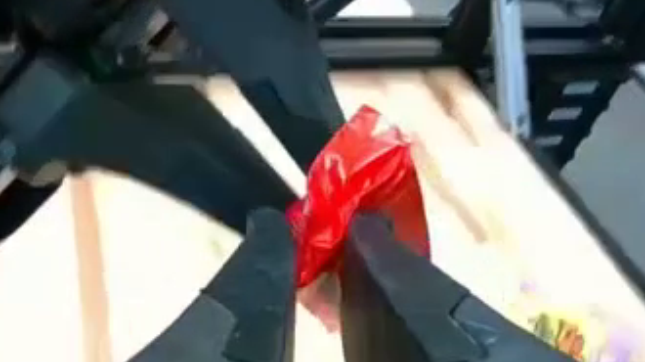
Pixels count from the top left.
Let me check the distance from the spot at (x=522, y=272) to the spot at (x=554, y=190). I need it in m. No need to be exact.
=> 0.11 m
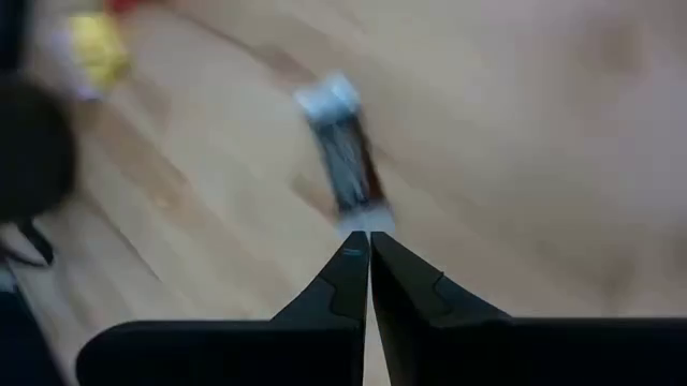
Let me check the distance from the spot at (x=162, y=251) to the spot at (x=34, y=270). I need it in m. No need to be exact.
=> 0.25 m
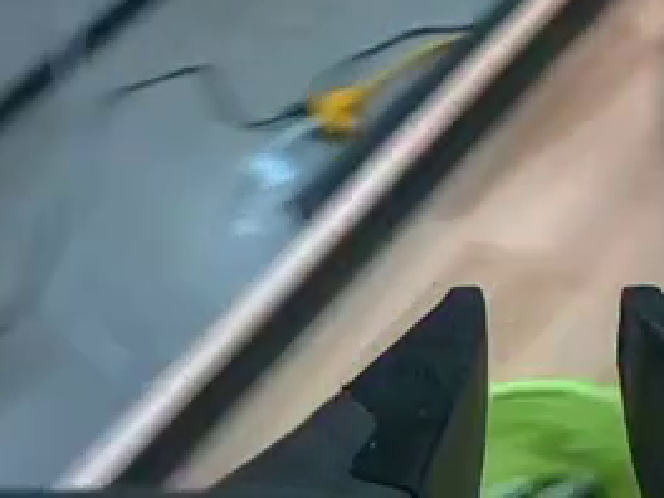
Let me check the distance from the spot at (x=152, y=71) to the spot at (x=44, y=204). I need it in m. No need to be exact.
=> 0.32 m
